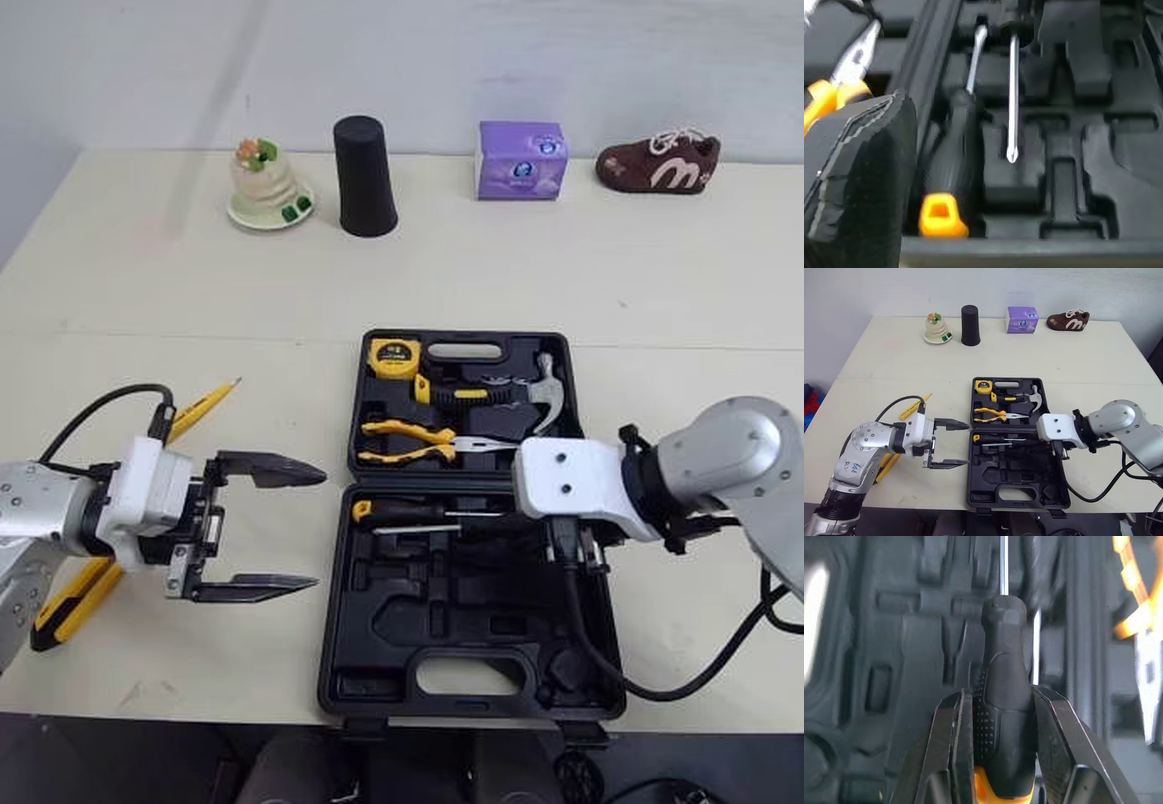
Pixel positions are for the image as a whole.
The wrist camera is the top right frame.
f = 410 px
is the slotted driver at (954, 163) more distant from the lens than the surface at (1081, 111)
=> No.
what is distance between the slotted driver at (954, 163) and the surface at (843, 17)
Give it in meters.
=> ~0.153 m
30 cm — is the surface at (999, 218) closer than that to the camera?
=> Yes.
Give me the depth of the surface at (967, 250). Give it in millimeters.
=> Close to 168 mm.
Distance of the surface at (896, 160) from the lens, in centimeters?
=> 8.2 cm.
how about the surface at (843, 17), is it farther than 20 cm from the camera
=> Yes.
